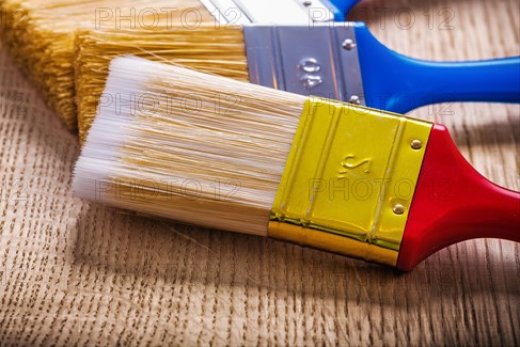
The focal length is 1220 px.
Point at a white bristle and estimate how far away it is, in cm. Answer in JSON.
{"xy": [187, 146], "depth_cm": 36.7}
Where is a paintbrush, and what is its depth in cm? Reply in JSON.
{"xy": [296, 64], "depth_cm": 39.4}
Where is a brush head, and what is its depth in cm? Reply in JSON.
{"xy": [253, 159], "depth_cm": 36.5}
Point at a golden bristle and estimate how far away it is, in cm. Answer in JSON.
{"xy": [79, 1], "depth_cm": 42.0}
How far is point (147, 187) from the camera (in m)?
0.363
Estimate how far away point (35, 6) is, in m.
0.415
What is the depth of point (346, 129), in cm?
36.7
